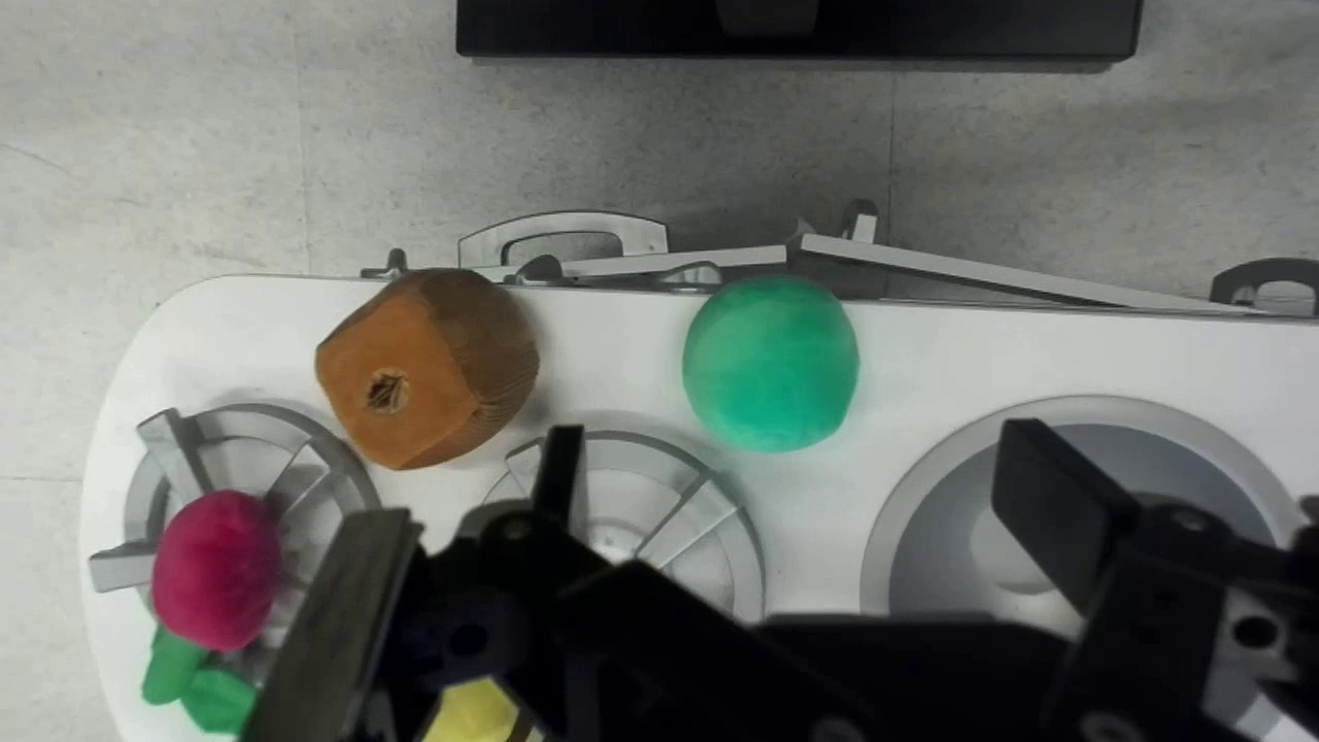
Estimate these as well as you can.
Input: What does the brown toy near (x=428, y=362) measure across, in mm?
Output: roughly 82 mm
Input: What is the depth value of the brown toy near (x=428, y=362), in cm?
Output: Looks like 27.3 cm.
